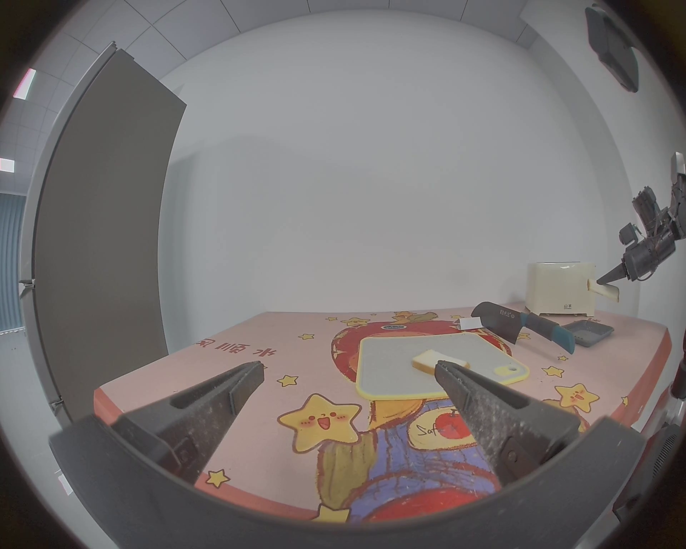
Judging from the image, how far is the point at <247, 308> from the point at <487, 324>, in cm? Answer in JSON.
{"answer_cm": 77.3}
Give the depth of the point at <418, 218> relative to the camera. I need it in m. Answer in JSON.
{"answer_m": 0.631}
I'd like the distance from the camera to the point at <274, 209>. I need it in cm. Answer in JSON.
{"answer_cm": 65.5}
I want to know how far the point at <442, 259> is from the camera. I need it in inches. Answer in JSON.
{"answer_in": 24.7}
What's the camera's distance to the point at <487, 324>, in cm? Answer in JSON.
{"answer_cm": 38.8}
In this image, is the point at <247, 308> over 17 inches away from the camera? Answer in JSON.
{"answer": true}
